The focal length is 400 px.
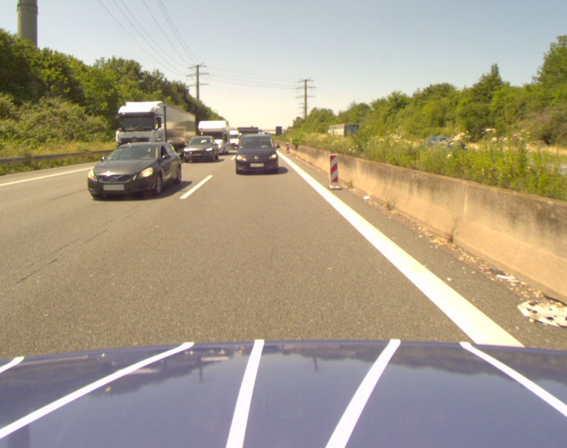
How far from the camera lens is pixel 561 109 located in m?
37.1

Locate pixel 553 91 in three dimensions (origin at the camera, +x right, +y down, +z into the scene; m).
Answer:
(26.22, -13.03, 38.83)

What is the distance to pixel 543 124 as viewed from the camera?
36743 millimetres

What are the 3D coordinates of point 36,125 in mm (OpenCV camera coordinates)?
(-19236, -7550, 29186)

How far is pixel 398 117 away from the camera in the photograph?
7418 centimetres

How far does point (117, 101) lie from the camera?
4446 centimetres

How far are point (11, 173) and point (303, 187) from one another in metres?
15.8

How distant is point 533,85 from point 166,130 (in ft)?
135

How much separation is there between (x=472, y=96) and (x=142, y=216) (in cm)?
5294

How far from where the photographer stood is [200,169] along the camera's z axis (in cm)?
2000

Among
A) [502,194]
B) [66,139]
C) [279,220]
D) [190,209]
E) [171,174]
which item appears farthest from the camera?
[66,139]

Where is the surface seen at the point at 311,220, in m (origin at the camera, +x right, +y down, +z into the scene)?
(0.51, -0.12, 7.94)

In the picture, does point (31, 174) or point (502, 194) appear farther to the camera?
point (31, 174)

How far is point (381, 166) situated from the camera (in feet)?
32.5

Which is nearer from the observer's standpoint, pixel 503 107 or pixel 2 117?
pixel 2 117

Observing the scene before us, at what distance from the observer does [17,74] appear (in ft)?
112

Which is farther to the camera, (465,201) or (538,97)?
(538,97)

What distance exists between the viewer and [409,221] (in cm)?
724

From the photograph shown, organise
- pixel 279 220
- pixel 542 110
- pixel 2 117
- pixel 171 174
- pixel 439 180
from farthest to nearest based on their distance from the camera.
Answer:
pixel 542 110 > pixel 2 117 > pixel 171 174 > pixel 279 220 > pixel 439 180

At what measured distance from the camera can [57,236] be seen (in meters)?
6.99

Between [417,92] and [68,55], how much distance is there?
2332 inches

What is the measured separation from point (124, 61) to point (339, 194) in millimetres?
72660

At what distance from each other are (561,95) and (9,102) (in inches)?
1885
